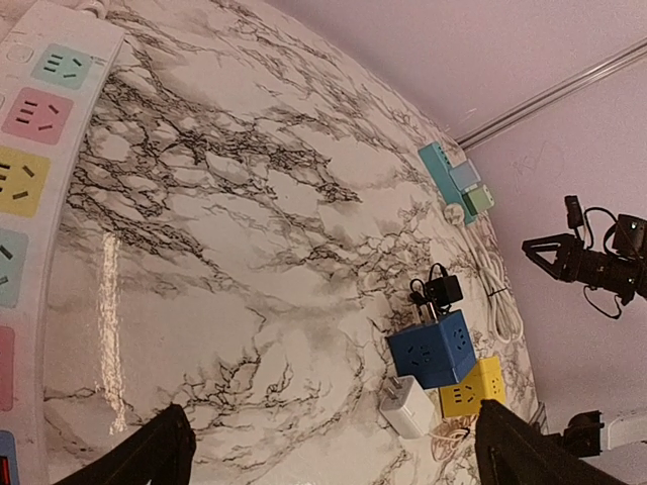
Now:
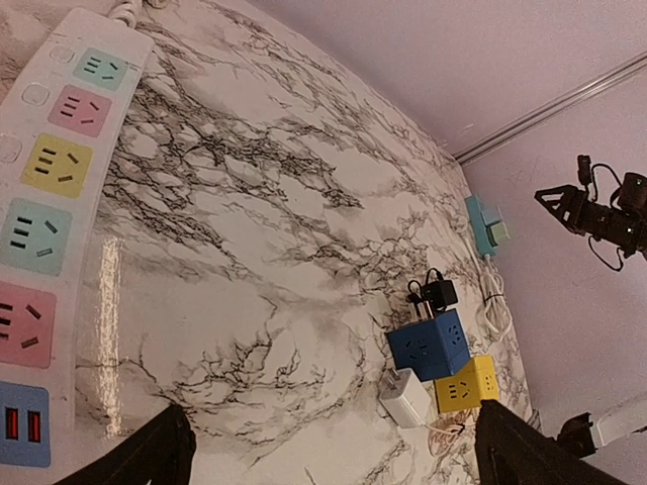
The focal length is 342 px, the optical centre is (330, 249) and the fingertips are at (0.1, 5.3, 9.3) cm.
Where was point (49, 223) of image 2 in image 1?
[3, 248]
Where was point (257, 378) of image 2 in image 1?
[245, 398]
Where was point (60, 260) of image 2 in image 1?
[17, 289]
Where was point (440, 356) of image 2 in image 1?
[444, 363]
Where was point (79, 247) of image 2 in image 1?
[37, 272]
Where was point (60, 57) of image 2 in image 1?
[17, 57]
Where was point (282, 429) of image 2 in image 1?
[274, 451]
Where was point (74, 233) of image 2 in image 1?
[31, 258]
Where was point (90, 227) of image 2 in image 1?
[49, 249]
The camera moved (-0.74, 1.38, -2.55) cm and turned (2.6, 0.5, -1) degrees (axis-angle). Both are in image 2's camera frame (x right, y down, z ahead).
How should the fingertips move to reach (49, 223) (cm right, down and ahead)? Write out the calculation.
Match in image 1: (3, 248)
Lens distortion: too large to triangulate
Depth: about 12.4 cm
Right of the camera: about -13.3 cm
Down from the camera: about -1.2 cm
From the fingertips = (right, down, depth) - fingertips = (-13.3, -1.2, 12.4) - (0.1, 5.3, 9.3) = (-13.4, -6.5, 3.1) cm
Between the fingers? no
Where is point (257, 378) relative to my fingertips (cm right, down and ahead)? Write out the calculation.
Match in image 1: (245, 398)
Lens distortion: too large to triangulate
Depth: about 21.3 cm
Right of the camera: about -4.8 cm
Down from the camera: about 8.6 cm
From the fingertips = (right, down, depth) - fingertips = (-4.8, 8.6, 21.3) - (0.1, 5.3, 9.3) = (-4.9, 3.3, 12.0) cm
Between the fingers? no
